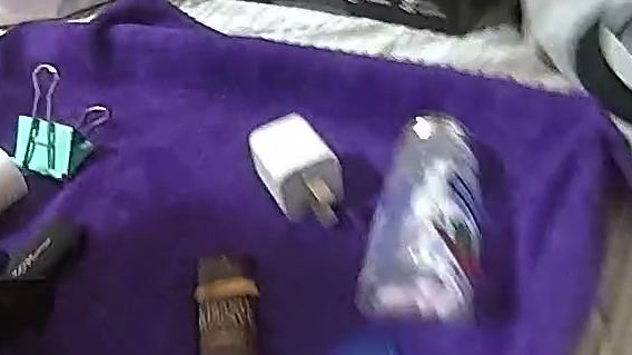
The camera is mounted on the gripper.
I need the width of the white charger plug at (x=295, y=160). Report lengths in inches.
1.1 inches

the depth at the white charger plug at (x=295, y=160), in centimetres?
25.9 centimetres

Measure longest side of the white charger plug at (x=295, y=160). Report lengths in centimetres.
4.8 centimetres

